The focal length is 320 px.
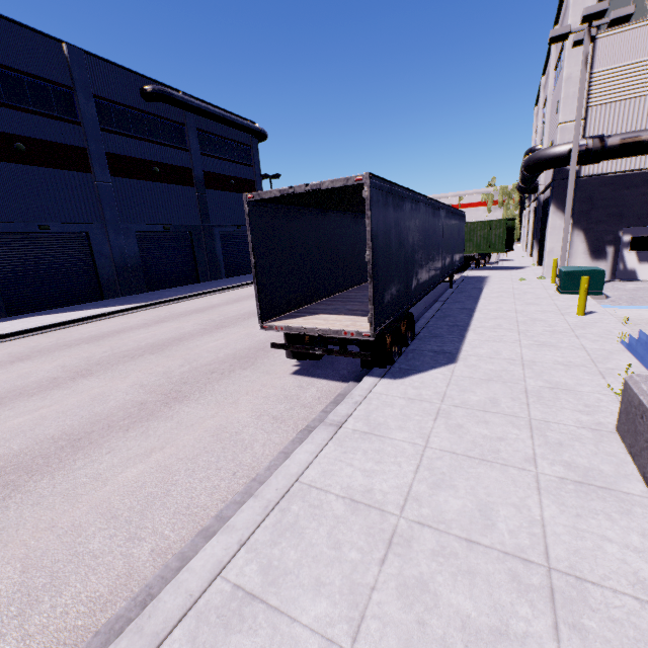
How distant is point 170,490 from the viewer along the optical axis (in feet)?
13.9

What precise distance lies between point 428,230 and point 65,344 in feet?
43.7

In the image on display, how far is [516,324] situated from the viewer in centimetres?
953

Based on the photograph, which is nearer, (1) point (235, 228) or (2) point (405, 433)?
(2) point (405, 433)

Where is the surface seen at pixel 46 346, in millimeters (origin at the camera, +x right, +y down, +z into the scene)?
(-10133, 831, 11812)

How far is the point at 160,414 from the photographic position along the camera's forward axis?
626cm

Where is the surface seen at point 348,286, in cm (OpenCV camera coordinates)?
(87, -133, 1134)

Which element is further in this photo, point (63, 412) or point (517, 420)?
point (63, 412)

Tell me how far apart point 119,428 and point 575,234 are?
20651mm

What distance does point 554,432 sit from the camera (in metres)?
4.44

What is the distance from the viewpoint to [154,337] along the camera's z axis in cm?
1202

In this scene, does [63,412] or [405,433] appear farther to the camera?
[63,412]

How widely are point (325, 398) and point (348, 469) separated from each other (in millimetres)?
2463

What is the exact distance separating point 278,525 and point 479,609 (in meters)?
1.83

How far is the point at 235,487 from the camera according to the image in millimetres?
4219

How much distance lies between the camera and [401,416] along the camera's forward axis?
5105 mm

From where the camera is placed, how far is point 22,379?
8.70 m

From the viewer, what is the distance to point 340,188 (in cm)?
590

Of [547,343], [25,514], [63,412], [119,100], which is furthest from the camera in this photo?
[119,100]

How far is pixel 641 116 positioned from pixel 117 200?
95.5 feet

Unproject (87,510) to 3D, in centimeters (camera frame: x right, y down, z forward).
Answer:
(-292, 231, 400)

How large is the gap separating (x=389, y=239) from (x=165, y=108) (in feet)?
88.2

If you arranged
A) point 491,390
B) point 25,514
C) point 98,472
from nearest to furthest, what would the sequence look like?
point 25,514
point 98,472
point 491,390
